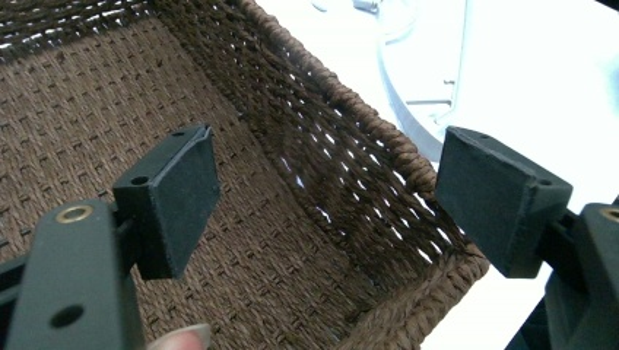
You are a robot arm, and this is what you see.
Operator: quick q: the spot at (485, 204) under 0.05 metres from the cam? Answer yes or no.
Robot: no
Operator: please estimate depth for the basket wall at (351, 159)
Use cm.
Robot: ~16.0 centimetres
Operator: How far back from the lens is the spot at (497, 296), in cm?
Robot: ~22.0 centimetres
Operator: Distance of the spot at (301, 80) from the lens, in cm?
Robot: ~16.4 centimetres
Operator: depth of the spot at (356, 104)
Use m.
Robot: ~0.140 metres
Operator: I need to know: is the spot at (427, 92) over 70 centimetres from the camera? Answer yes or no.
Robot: no
